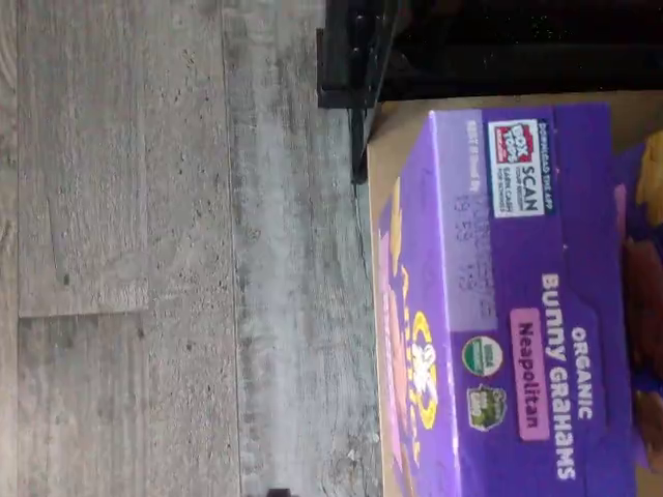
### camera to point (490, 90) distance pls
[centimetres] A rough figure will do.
36 cm.

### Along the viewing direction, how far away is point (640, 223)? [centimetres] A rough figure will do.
26 cm.

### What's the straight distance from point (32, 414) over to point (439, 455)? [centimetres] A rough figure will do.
33 cm.

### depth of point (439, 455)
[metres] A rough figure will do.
0.17 m.

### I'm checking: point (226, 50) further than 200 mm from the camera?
Yes.

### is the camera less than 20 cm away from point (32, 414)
No.

